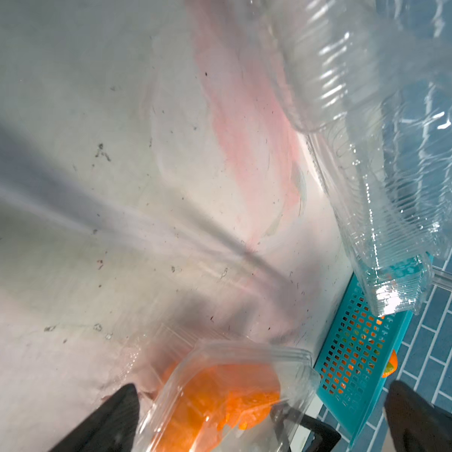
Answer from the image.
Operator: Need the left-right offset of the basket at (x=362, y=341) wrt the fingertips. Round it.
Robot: 17 centimetres to the right
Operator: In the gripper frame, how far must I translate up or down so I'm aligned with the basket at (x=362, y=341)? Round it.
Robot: 25 centimetres down
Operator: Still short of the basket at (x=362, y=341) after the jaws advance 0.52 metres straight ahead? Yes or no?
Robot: no
